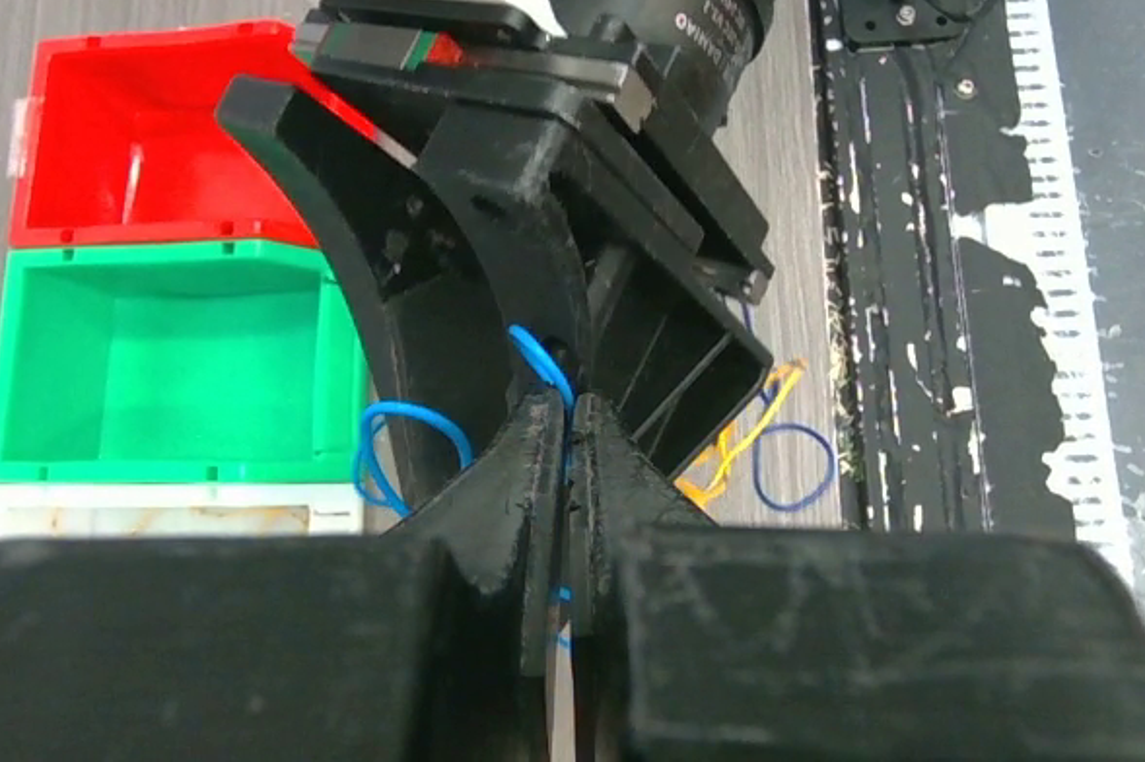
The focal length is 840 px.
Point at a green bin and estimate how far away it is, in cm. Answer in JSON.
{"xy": [177, 378], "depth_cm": 49.4}
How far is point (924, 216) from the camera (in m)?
0.468
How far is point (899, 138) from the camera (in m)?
0.479
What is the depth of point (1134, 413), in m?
0.435
